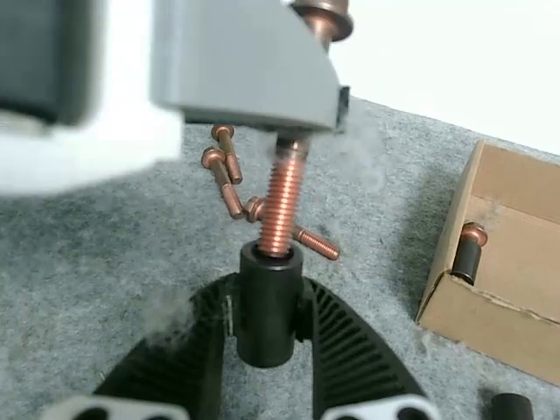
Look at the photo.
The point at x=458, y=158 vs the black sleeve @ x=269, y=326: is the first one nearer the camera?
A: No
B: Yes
A

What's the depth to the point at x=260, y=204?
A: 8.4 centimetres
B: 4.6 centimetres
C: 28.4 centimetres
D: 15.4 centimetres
C

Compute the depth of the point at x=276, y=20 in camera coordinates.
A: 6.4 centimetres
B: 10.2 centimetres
A

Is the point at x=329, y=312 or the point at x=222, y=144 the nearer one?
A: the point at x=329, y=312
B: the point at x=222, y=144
A

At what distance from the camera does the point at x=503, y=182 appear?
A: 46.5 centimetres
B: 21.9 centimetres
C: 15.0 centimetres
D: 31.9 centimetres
D

